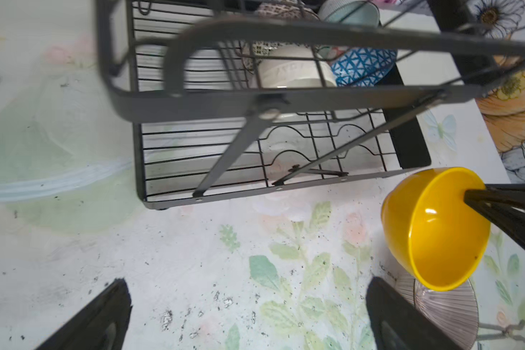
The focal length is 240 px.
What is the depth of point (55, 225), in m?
0.259
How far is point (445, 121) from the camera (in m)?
0.521
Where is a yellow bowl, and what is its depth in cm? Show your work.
Position in the image: (436, 231)
Edges: (385, 237), (489, 222)
Size in pixels = √((489 − 385)² + (237 − 222)²) = 105 px
True size ≈ 10.9 cm
Distance = focal length × true size ÷ size in pixels = 240 × 10.9 ÷ 105 = 24.9 cm
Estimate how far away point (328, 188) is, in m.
0.380
